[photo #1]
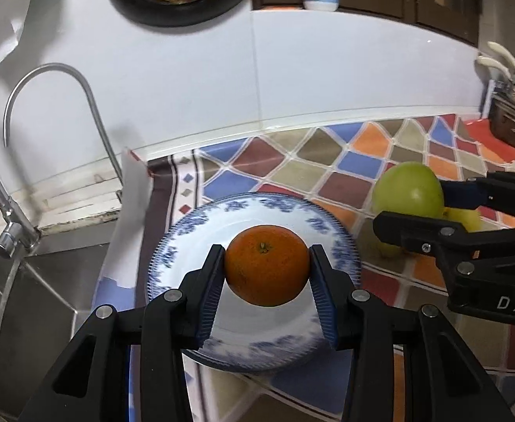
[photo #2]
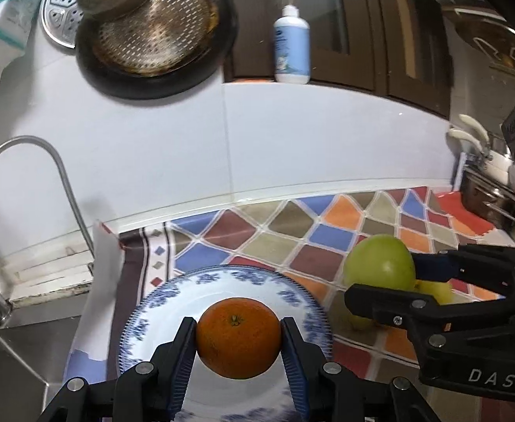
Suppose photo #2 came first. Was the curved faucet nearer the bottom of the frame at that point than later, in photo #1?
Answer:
yes
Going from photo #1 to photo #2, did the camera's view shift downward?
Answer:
no
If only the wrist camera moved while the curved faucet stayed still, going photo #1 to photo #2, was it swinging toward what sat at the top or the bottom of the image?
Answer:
the top
